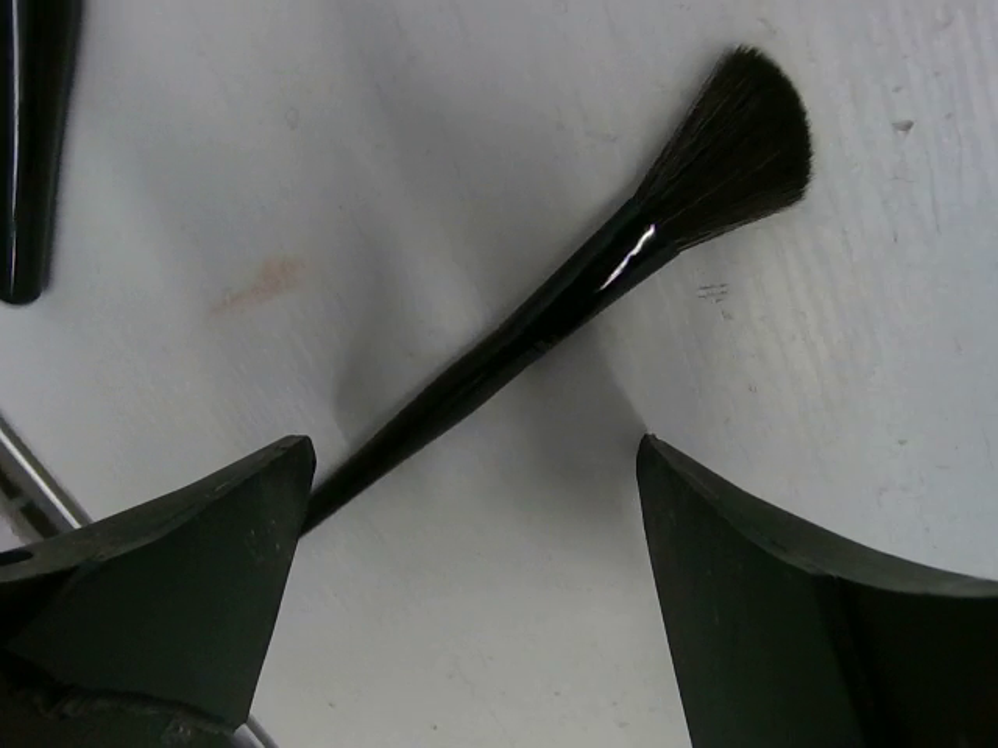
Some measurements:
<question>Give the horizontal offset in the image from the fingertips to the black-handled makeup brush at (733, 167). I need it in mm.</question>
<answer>50 millimetres to the right</answer>
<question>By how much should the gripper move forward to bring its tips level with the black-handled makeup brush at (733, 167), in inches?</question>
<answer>~1 inch</answer>
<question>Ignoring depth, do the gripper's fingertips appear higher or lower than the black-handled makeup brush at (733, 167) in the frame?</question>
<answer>lower</answer>
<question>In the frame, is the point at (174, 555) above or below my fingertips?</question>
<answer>below</answer>
